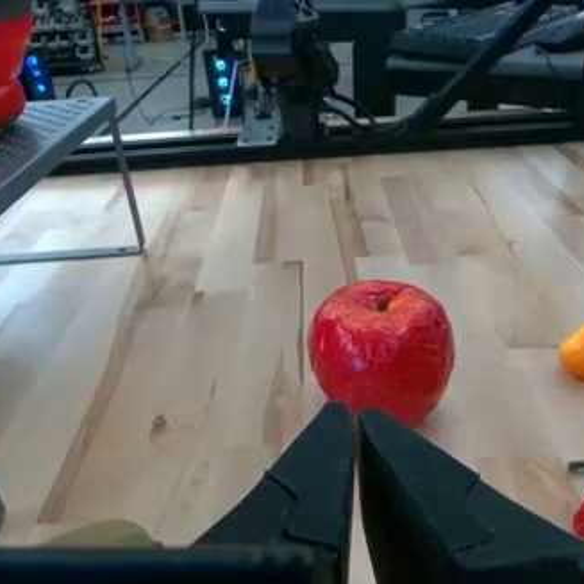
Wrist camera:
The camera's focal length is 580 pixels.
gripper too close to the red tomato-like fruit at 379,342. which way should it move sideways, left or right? left
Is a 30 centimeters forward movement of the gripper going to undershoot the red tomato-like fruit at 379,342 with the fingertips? nope
